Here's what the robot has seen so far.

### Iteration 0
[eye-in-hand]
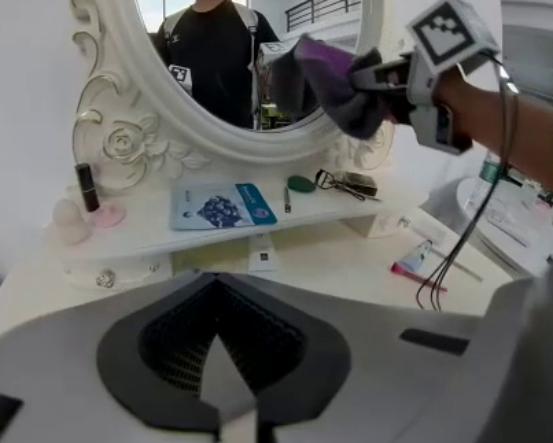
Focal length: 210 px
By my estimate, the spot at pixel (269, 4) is 338.5 centimeters from the camera.
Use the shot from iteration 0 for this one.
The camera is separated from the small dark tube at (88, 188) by 21.2 centimeters.

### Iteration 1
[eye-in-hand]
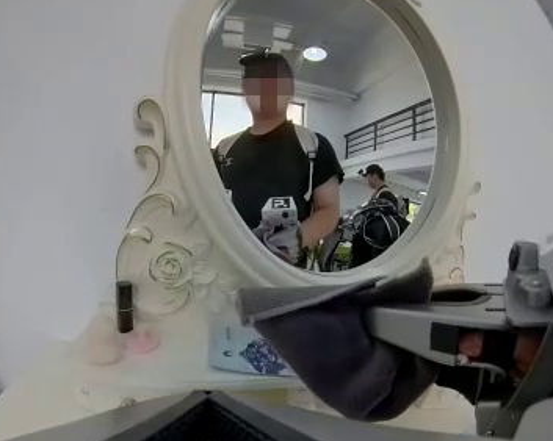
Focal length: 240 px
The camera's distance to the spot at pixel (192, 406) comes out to 7.0 centimeters.
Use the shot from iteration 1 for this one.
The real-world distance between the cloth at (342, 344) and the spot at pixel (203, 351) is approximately 18.6 centimeters.
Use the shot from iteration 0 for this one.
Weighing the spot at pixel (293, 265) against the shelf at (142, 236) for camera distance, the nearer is the shelf at (142, 236).
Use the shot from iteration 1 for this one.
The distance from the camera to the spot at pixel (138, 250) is 28.9 centimeters.
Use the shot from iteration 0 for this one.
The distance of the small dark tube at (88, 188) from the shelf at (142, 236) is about 11.5 centimeters.
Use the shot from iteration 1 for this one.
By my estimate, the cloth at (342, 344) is 16.1 centimeters from the camera.
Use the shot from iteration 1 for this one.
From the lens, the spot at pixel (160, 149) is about 29.2 centimeters away.
